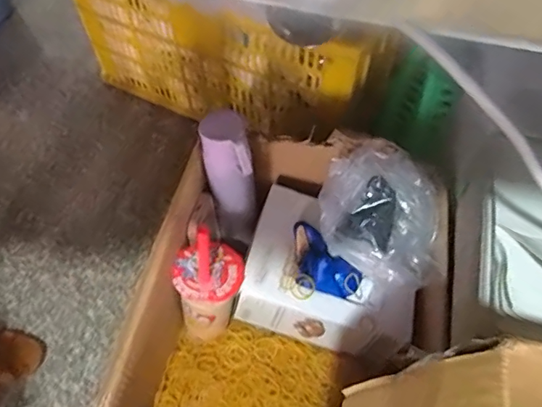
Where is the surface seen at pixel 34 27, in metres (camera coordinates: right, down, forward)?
(-0.605, -0.451, 1.198)

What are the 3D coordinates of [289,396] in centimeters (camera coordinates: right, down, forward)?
(2.4, 24.3, 60.0)

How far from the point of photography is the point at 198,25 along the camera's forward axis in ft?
2.533

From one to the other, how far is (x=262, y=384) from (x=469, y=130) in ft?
1.279

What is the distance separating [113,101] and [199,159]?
1.610 feet

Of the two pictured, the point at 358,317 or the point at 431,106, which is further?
the point at 431,106

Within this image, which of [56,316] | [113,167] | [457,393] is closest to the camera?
[457,393]

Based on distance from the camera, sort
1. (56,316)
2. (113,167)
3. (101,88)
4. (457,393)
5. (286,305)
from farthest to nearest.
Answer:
1. (101,88)
2. (113,167)
3. (56,316)
4. (286,305)
5. (457,393)

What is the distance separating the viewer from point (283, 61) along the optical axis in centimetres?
74.7

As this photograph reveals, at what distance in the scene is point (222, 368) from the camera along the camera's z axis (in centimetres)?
61.4

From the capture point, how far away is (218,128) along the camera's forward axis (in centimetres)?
58.1

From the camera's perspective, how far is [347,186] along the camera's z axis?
61.0 centimetres

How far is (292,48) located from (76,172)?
0.477m

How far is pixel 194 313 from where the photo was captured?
23.91 inches

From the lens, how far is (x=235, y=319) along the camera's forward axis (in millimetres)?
666

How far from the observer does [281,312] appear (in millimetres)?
601

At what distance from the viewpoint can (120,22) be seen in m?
0.853

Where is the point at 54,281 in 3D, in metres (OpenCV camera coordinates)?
(-0.356, 0.127, 0.776)

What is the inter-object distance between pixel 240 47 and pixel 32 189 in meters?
0.472

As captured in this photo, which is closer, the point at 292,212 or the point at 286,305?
the point at 286,305

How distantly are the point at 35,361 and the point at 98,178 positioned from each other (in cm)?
34.8

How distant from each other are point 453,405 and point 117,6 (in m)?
0.816

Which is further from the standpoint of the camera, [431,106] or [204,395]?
[431,106]
